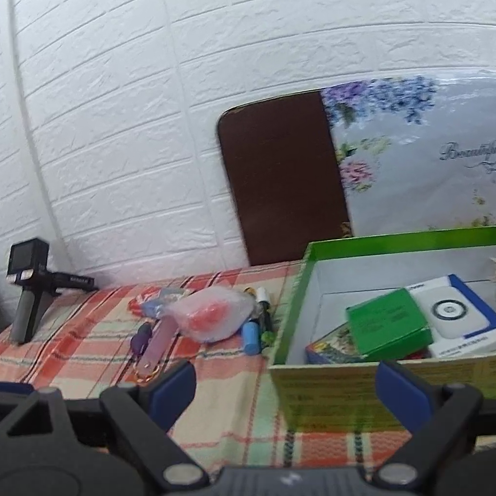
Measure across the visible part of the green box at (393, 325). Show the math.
Actual size: about 5.8 cm
Opposite edges: (354, 340), (423, 315)
Size in pixels = sqrt((423 - 354)^2 + (340 - 315)^2) = 73 px
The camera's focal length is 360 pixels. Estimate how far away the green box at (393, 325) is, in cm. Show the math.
Depth = focal length * actual size / size in pixels = 360 * 5.8 / 73 = 28.6 cm
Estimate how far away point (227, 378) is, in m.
0.33
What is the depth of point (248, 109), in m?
0.49
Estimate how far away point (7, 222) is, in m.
0.60
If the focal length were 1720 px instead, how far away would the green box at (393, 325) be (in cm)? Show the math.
Depth = focal length * actual size / size in pixels = 1720 * 5.8 / 73 = 136.7 cm
